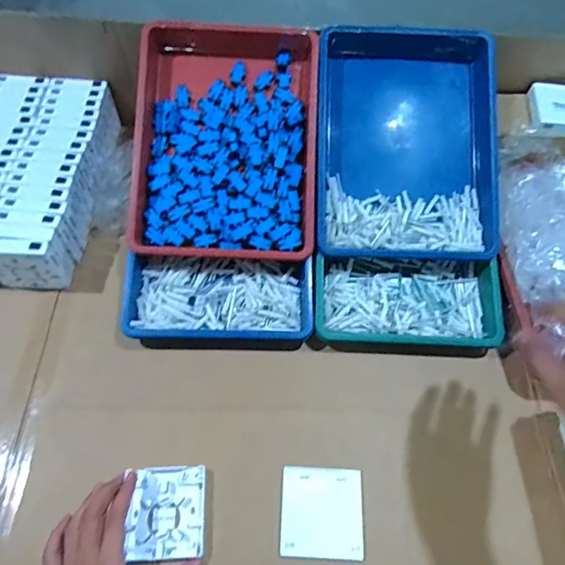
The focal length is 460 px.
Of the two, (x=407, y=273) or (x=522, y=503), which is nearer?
(x=522, y=503)

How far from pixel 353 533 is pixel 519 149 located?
1.815ft

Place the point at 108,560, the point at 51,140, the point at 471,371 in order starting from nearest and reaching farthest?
the point at 108,560 < the point at 471,371 < the point at 51,140

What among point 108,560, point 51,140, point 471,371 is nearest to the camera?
point 108,560

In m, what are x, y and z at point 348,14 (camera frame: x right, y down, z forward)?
(0.349, -1.410, 2.399)

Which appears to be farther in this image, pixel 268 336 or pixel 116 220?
pixel 116 220

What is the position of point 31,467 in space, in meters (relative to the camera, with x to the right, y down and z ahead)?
(-0.283, 0.209, 0.515)

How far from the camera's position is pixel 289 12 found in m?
2.354

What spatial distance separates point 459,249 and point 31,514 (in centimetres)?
59.4

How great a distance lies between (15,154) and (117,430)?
399 millimetres

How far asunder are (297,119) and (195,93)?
16.0 cm

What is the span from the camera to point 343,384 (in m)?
0.579

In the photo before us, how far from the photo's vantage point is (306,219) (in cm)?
58.8

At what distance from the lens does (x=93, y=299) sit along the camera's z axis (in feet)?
2.023

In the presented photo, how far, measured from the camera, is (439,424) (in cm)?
54.7

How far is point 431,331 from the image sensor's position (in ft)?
1.914

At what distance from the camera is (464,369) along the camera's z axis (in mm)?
580

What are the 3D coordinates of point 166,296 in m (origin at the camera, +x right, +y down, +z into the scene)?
(-0.151, 0.019, 0.596)

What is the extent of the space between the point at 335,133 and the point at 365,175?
7.1 cm

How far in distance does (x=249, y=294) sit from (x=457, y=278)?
283 mm

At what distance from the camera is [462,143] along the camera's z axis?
0.636 metres

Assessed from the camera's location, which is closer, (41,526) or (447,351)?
(41,526)

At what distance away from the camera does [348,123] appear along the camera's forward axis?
628mm
